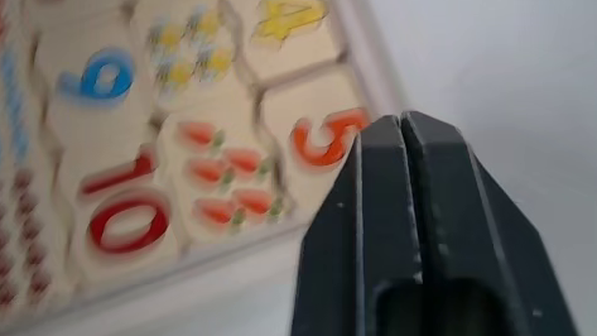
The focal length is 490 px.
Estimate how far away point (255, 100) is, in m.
0.13
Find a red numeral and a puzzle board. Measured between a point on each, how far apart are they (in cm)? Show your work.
Red numeral: at (345, 121), depth ≈ 13.3 cm
Puzzle board: at (157, 105), depth ≈ 13.3 cm
Offset across the image ≈ 5.1 cm
Depth offset = 13.3 - 13.3 = 0.0 cm
Total distance = √(offset across the image² + depth offset²) = √(5.1² + 0.0²) = 5.1 cm
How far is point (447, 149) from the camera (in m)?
0.08
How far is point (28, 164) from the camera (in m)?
0.13
